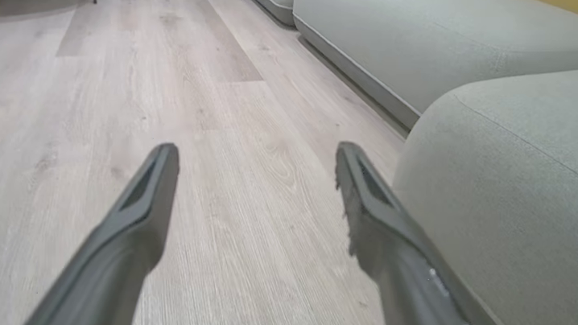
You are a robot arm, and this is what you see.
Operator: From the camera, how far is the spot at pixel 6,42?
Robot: 142.7cm
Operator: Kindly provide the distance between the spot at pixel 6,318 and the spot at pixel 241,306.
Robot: 35.7cm
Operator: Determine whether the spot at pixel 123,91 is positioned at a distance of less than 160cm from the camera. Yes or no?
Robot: yes
